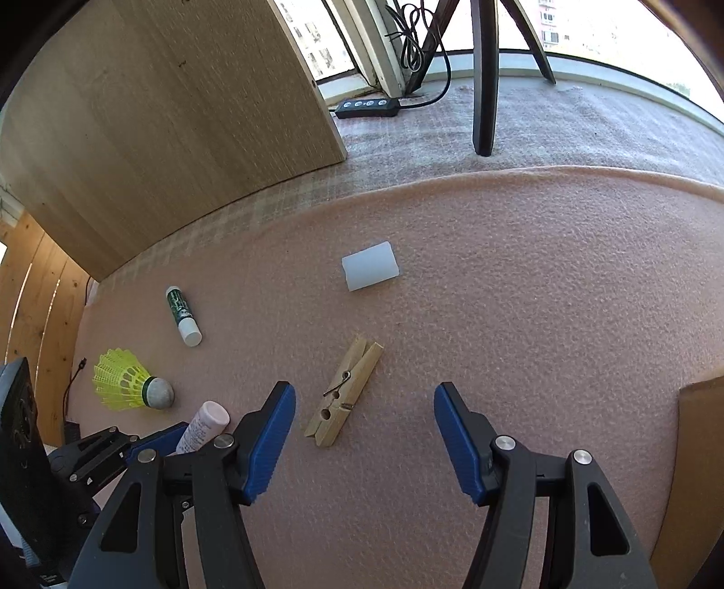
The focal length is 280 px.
**Question:** Judging by the image, how wide do you think the wooden clothespin @ x=355, y=369 is? Report lengths in inches.
**Answer:** 0.6

**Question:** Find the distance between the wooden clothespin @ x=355, y=369 and the white bottle @ x=209, y=420. Report lengths in inches.
**Answer:** 3.9

**Question:** Which one is farther, camera-wise: the wooden board @ x=215, y=136 or the wooden clothespin @ x=355, y=369?
**Answer:** wooden board

